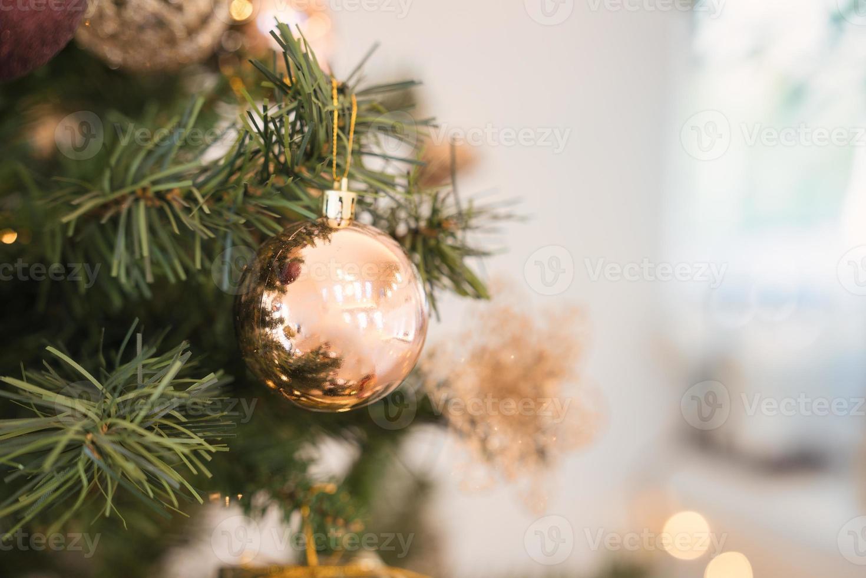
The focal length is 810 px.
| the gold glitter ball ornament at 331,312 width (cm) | 5.9 |
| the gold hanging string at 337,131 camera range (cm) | 25.6 |
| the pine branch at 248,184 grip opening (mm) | 74 |
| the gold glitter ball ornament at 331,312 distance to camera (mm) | 246 |
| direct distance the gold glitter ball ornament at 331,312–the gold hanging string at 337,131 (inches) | 2.3 |
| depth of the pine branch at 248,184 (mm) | 260 |
